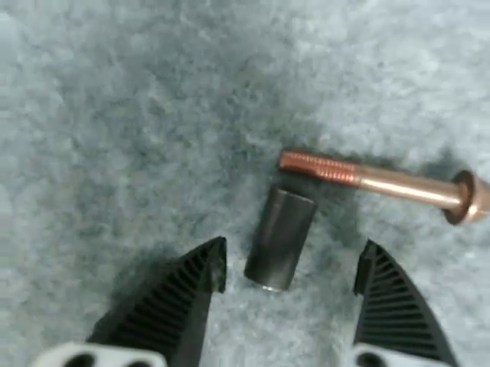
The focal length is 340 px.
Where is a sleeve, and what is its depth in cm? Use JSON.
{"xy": [281, 239], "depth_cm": 12.3}
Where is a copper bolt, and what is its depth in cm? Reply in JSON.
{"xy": [383, 184], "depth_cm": 12.4}
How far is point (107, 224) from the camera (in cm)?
13.6
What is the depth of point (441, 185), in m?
0.124
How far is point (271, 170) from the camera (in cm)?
13.4
